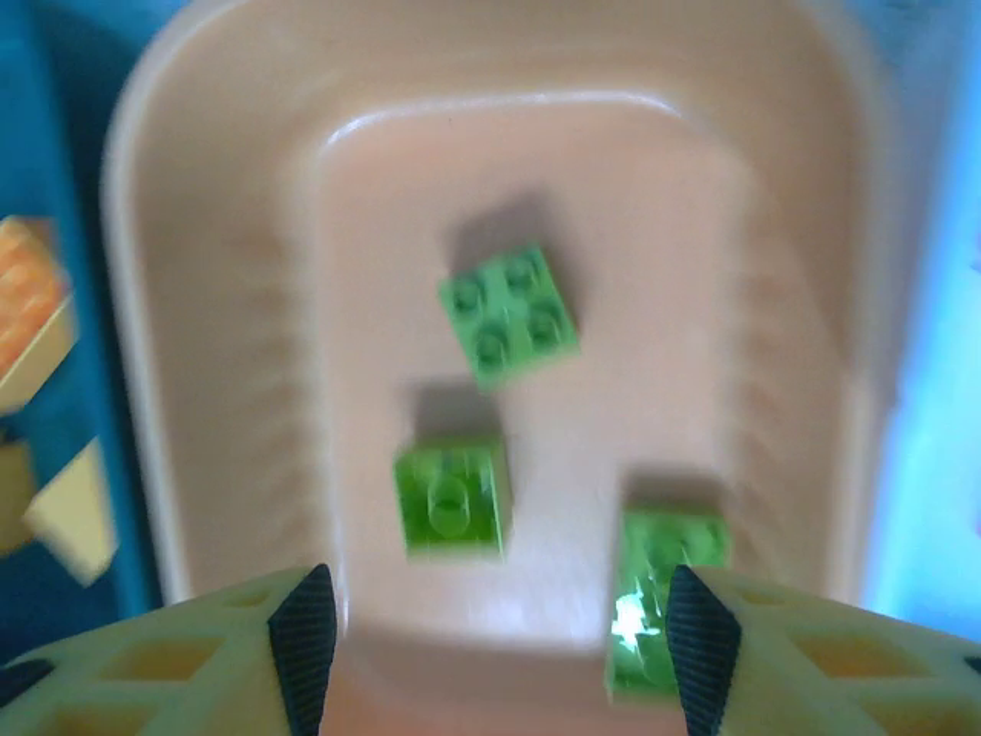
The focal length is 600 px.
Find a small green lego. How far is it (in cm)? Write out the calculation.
Pixel: (509, 315)
Edges: (486, 263), (530, 366)
Size in the image = sqrt((530 - 486)**2 + (366 - 263)**2) = 112 px
True size ~ 3.2 cm
Depth = focal length * true size / size in the image = 600 * 3.2 / 112 = 17.1 cm
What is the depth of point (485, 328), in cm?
17.2
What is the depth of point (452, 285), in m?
0.171
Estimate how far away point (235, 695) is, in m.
0.061
